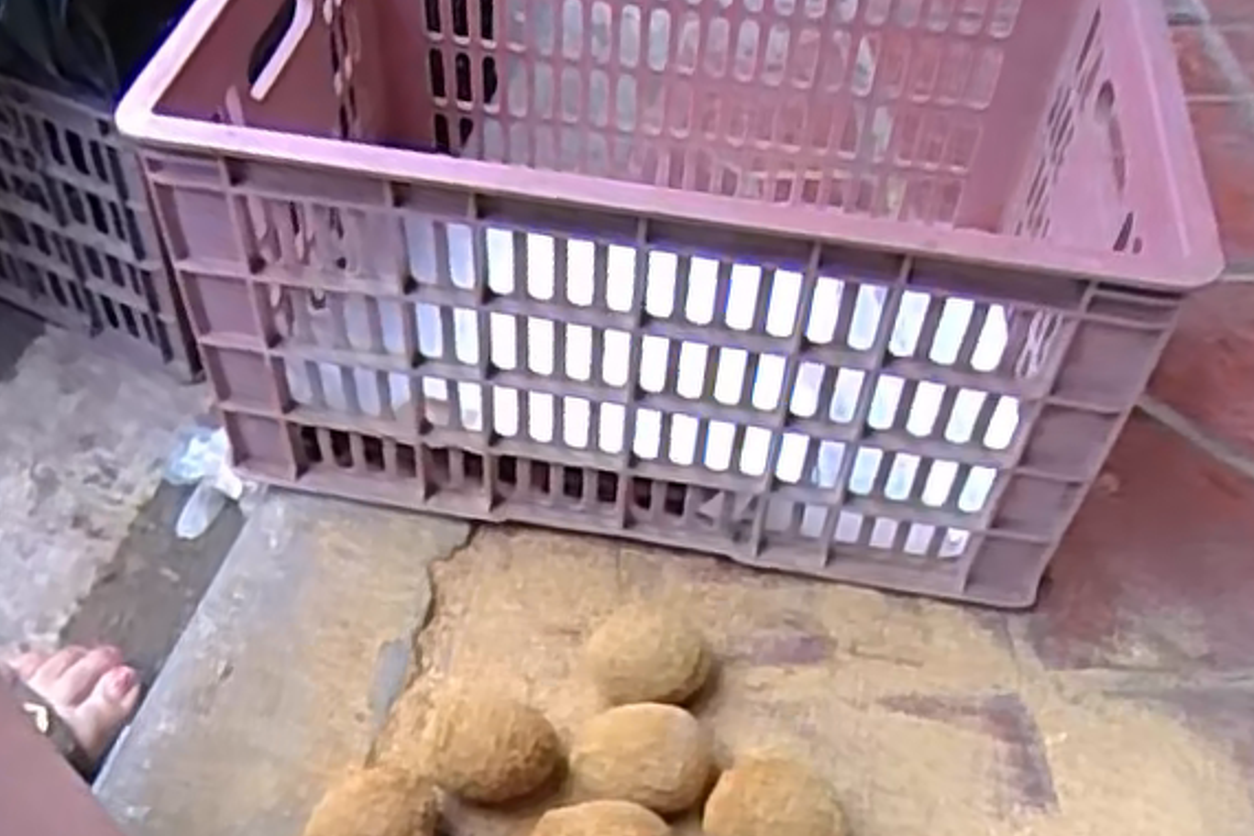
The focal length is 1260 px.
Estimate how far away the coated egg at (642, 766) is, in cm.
58.1
